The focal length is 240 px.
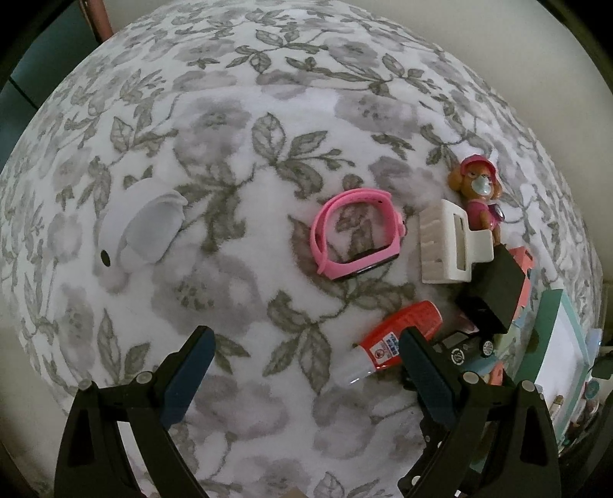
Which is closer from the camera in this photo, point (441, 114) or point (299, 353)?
point (299, 353)

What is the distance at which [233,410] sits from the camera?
0.124m

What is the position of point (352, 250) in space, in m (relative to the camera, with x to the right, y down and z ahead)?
(0.030, -0.008, 0.146)

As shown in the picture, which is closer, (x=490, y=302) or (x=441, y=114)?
(x=490, y=302)

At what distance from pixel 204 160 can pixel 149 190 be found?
0.056 metres

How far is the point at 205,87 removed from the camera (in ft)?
0.507

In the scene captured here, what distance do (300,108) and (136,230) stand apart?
14.9cm

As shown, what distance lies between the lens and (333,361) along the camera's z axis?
13.5cm

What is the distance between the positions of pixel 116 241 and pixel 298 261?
0.344 feet

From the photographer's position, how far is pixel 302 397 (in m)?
0.130

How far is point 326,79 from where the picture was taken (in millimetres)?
167

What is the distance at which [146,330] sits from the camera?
125mm

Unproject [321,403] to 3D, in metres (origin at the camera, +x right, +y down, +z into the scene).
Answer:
(0.010, 0.089, 0.131)

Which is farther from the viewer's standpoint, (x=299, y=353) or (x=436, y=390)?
(x=299, y=353)

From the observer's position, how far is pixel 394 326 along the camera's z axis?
12.7cm

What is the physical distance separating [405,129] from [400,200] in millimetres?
72

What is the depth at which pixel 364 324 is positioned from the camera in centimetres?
14.0

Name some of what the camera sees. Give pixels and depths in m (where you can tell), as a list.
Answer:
- pink watch band [354, 233]
- floral blanket [245, 96]: 0.147 m
- white plush elephant [138, 233]: 0.129 m
- red glue tube [394, 335]
- dog figurine [477, 188]: 0.137 m
- black box [492, 292]: 0.114 m
